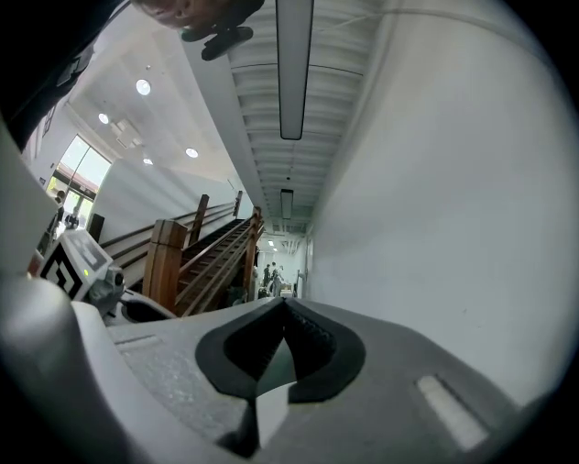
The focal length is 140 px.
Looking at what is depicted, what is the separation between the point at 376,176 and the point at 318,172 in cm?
145.3

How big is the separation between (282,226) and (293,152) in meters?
2.396

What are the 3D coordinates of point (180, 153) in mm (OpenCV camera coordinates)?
(-2237, -1619, 2147)

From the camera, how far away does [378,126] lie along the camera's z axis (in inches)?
26.00

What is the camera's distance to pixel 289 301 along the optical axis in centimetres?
10.0

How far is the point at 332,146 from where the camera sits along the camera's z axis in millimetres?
1541

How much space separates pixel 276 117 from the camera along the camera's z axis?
1237 mm

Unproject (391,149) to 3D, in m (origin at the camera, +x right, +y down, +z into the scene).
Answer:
(0.554, -0.438, 0.580)

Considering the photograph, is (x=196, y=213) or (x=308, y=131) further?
(x=196, y=213)

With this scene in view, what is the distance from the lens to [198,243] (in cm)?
302.1

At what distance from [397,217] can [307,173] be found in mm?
1813

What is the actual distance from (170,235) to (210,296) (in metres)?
1.118

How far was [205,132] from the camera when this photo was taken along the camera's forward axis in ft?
5.844

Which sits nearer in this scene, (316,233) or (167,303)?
(167,303)

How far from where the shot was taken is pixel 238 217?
4.560 m

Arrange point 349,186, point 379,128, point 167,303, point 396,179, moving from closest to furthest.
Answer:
point 396,179 → point 379,128 → point 167,303 → point 349,186

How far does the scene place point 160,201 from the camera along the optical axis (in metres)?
1.965

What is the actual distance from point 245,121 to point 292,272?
3.630 m

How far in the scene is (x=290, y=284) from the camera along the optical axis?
3.887m

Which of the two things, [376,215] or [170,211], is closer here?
[376,215]

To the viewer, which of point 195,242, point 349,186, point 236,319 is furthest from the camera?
point 195,242

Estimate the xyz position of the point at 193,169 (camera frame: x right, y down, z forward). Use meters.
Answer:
(-2.253, -1.480, 2.673)

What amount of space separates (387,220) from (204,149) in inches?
119.87
